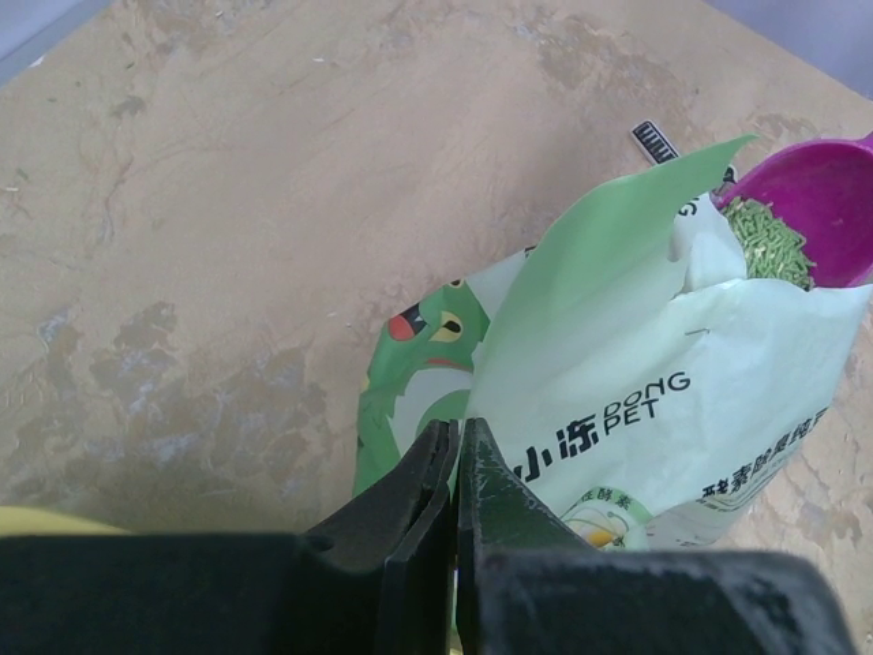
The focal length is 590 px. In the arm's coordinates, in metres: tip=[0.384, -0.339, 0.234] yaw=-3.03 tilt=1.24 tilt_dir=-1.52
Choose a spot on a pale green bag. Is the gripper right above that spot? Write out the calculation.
Pale green bag: pixel (640, 396)
Spot straight below the gripper: (414, 517)
Gap right in the picture ≈ 0.058 m
Gap up in the picture ≈ 0.018 m
Picture right, in the arm's axes = (cos(yaw), sin(yaw)) = (cos(-3.03), sin(-3.03)) = (-0.994, -0.111)
Picture up, in the arm's axes = (-sin(yaw), cos(yaw)) = (0.111, -0.994)
Move = gap right × picture right + gap up × picture up = 0.058 × (-0.994, -0.111) + 0.018 × (0.111, -0.994) = (-0.056, -0.024) m
Goal = tip + move = (0.384, -0.339) + (-0.056, -0.024) = (0.328, -0.363) m
Distance to move = √((-0.056)² + (-0.024)²) = 0.061 m
Lined up (within 0.02 m)? 0.061 ≥ 0.02, so no
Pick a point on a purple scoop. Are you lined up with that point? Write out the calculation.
Purple scoop: pixel (840, 190)
Spot straight below the gripper: (414, 517)
Gap right in the picture ≈ 0.146 m
Gap up in the picture ≈ 0.102 m
Picture right, in the arm's axes = (cos(yaw), sin(yaw)) = (cos(-3.03), sin(-3.03)) = (-0.994, -0.111)
Picture up, in the arm's axes = (-sin(yaw), cos(yaw)) = (0.111, -0.994)
Move = gap right × picture right + gap up × picture up = 0.146 × (-0.994, -0.111) + 0.102 × (0.111, -0.994) = (-0.134, -0.118) m
Goal = tip + move = (0.384, -0.339) + (-0.134, -0.118) = (0.250, -0.457) m
Distance to move = √((-0.134)² + (-0.118)²) = 0.179 m
Lined up (within 0.02 m)? 0.179 ≥ 0.02, so no
